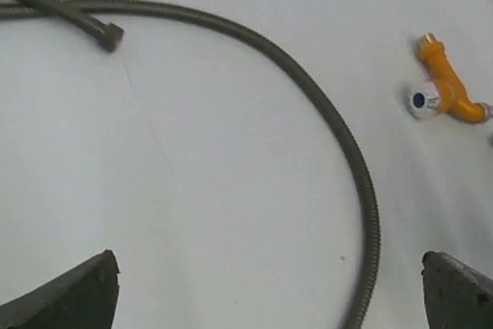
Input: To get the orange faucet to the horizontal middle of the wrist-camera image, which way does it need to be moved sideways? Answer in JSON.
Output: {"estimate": "left"}
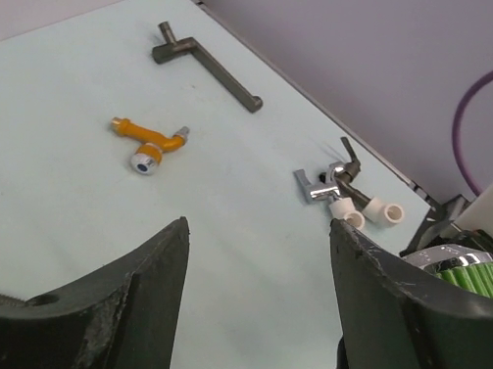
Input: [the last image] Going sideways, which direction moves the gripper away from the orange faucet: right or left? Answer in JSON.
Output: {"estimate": "right"}
